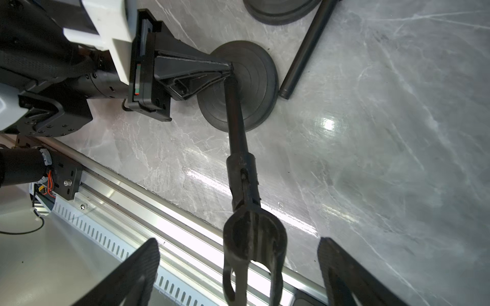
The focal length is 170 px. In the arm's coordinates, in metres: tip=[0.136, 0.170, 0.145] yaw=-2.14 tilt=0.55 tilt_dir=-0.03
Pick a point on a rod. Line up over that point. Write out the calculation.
Rod: pixel (295, 72)
Going straight down, the gripper lands at: (240, 247)
Offset right in the picture ≈ 0.027 m
Offset up in the picture ≈ 0.135 m
Picture right, in the arm's axes = (cos(yaw), sin(yaw)) = (cos(-2.14), sin(-2.14)) = (-0.539, -0.842)
Picture up, in the arm's axes = (-sin(yaw), cos(yaw)) = (0.842, -0.539)
Move = offset right · picture right + offset up · picture up = 0.027 · (-0.539, -0.842) + 0.135 · (0.842, -0.539) = (0.099, -0.095) m
New position = tip + move = (0.136, 0.170) + (0.099, -0.095) = (0.235, 0.075) m
Distance to move = √(0.099² + (-0.095)²) = 0.137 m
Lined up to begin with (within 0.02 m)? 0.137 ≥ 0.02, so no
